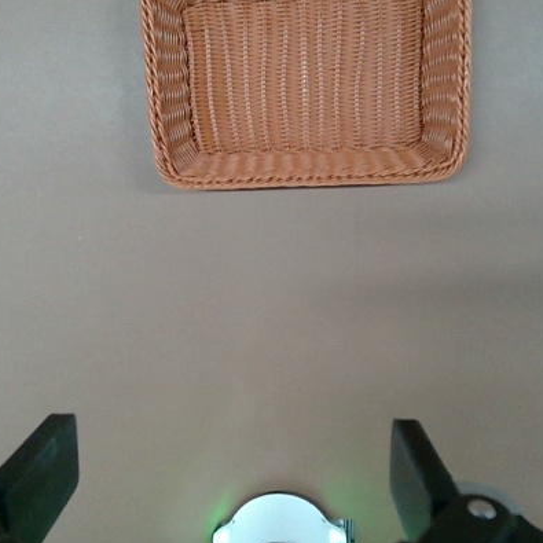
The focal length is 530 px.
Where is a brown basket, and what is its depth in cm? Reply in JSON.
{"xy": [309, 65], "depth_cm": 62.0}
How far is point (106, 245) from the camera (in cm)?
67.5
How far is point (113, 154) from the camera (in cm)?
65.3
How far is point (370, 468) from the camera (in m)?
0.725
